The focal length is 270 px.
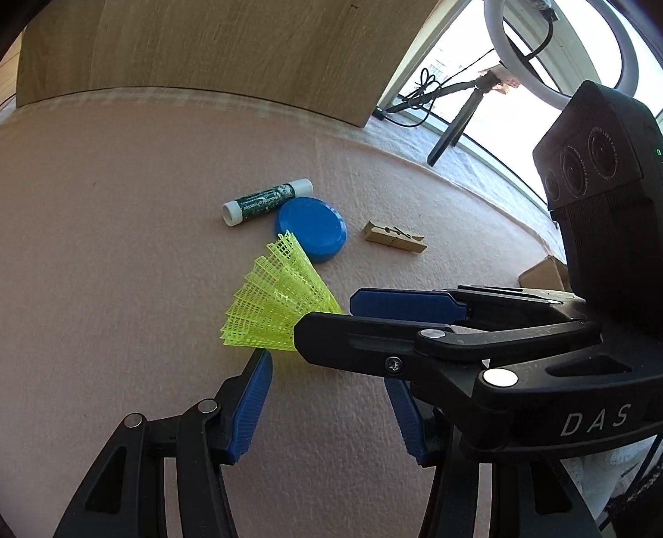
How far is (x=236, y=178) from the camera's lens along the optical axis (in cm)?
18.9

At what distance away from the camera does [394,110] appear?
0.389 metres

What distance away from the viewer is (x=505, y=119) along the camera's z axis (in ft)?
1.503

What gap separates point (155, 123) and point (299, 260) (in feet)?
0.719

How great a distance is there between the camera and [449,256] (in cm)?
25.4

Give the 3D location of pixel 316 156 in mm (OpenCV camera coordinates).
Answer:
(-15, -110, 242)

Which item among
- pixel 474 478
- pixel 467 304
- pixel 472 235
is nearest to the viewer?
pixel 474 478

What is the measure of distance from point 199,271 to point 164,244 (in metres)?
0.031

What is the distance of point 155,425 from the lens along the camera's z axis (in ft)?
0.190

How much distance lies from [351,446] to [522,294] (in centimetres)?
12.7

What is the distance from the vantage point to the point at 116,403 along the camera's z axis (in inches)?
3.47

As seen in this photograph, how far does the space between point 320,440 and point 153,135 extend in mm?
270

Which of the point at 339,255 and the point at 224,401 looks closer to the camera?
the point at 224,401

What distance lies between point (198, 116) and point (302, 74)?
0.129 meters

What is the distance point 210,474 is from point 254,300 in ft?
0.213

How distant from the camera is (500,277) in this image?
0.289m

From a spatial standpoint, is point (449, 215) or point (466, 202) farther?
point (466, 202)

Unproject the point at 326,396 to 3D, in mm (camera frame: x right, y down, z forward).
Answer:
(-3, 73, 139)

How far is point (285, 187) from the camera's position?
7.15 inches

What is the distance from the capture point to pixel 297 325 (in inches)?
3.34

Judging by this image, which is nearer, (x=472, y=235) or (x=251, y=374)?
(x=251, y=374)

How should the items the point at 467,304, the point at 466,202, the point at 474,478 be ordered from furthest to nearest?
1. the point at 466,202
2. the point at 467,304
3. the point at 474,478

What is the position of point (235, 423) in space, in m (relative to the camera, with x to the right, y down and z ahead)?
(-0.028, 0.045, 0.065)
